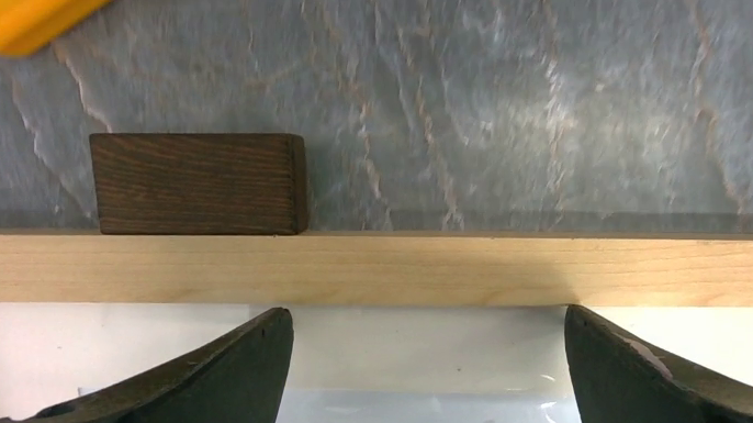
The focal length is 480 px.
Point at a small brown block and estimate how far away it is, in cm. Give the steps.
Pixel: (183, 185)
Endpoints: (199, 134), (199, 233)
Apparent size = 233 − 134 = 99 px
Real size ≈ 2.9 cm
Depth = focal length × real size ÷ apparent size = 480 × 2.9 ÷ 99 = 14.1 cm
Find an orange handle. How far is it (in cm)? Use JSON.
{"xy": [12, 21], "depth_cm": 13.1}
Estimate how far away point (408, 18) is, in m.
0.144
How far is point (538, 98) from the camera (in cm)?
14.9
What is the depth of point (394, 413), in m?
0.169
